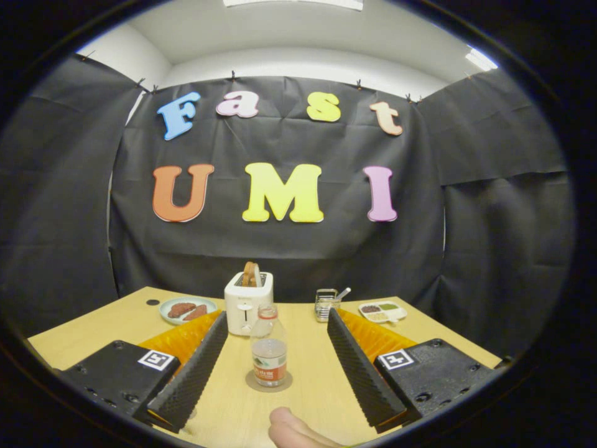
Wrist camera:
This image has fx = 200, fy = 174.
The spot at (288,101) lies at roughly 91 centimetres from the camera.
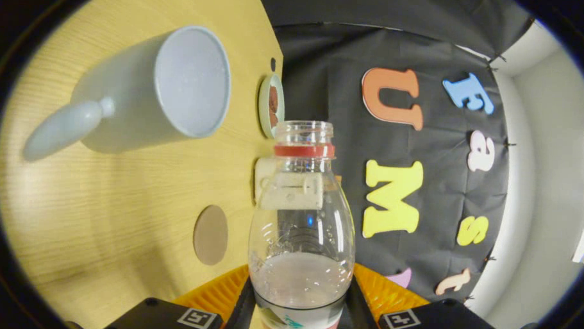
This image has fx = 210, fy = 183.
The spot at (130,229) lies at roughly 13 centimetres from the camera.
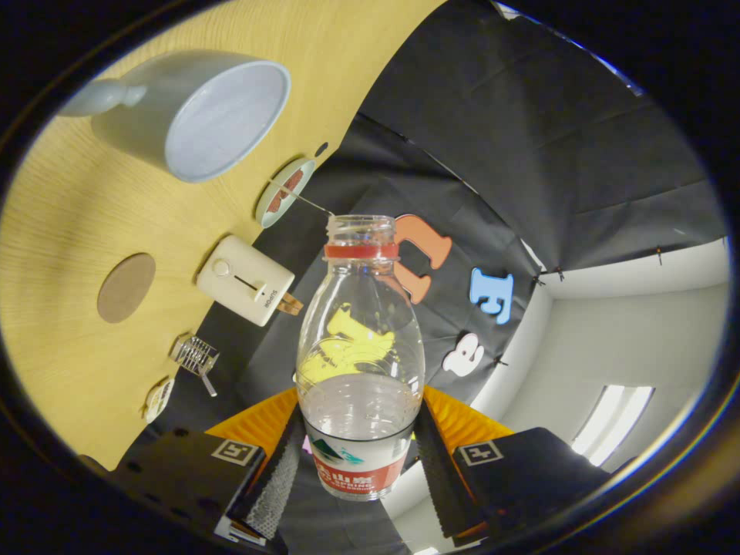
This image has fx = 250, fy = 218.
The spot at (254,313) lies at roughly 39 centimetres from the camera.
